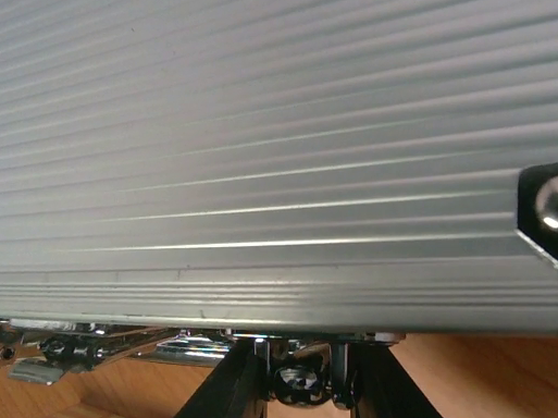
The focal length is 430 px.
<question>Please tell me the depth of the spot at pixel (124, 17) as seen from the camera. Report lengths in cm. Round it.</question>
<answer>about 7 cm</answer>
<question>Please tell me the depth of the spot at pixel (114, 161) as seen from the camera. Report lengths in cm. Round it.</question>
<answer>about 7 cm</answer>
<question>Please tell me the depth of the spot at pixel (172, 98) as seen from the camera. Report lengths in cm. Round it.</question>
<answer>about 6 cm</answer>
